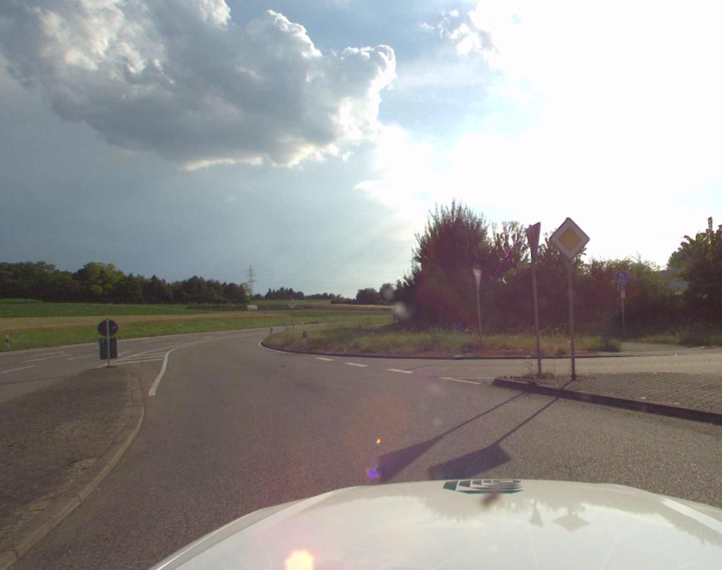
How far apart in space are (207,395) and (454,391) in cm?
561

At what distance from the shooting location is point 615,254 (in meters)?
24.5

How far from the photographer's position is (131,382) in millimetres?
14470

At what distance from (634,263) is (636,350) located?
11.5m

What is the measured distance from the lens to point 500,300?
2548cm

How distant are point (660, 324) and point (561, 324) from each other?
4.97 meters

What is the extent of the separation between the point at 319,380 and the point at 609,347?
9.77m

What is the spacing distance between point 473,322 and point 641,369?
1890 cm

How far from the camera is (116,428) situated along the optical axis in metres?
7.77

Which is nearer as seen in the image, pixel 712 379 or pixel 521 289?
pixel 712 379

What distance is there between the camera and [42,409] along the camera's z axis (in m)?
9.58

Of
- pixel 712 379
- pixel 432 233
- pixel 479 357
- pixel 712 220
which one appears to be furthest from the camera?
pixel 432 233

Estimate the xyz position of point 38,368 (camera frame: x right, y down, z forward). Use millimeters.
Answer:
(-13101, 3560, 23951)

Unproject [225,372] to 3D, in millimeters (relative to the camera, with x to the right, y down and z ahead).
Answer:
(-4074, 2791, 16550)

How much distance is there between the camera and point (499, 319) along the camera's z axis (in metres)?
26.4

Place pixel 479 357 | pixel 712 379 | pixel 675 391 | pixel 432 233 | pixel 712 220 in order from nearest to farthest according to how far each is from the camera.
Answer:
pixel 675 391 → pixel 712 379 → pixel 479 357 → pixel 712 220 → pixel 432 233

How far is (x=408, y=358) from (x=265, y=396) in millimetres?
7750

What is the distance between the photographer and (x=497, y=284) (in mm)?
26695

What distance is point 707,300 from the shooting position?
20340 millimetres

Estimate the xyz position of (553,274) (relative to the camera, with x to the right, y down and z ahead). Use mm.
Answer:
(10557, -632, 24321)

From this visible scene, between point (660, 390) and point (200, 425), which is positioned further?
point (200, 425)

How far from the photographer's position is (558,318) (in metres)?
23.8
